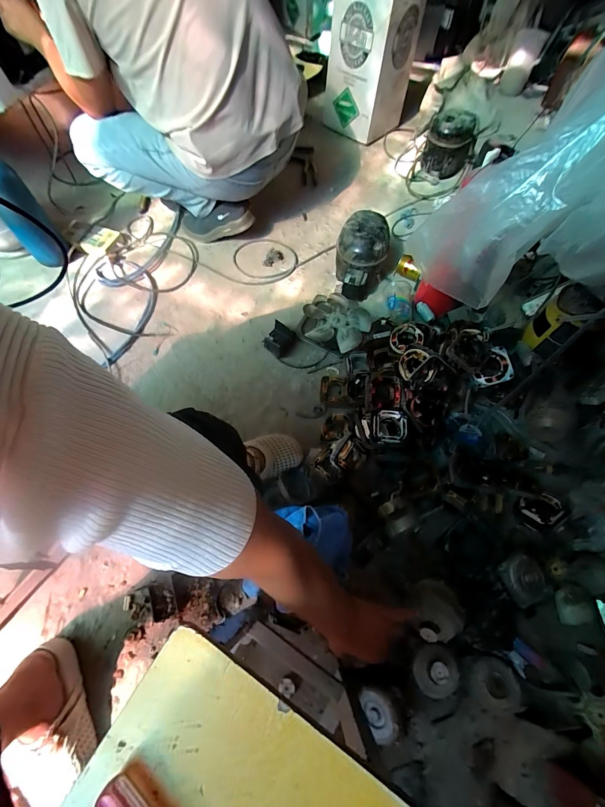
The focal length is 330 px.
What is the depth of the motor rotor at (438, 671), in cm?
57.2
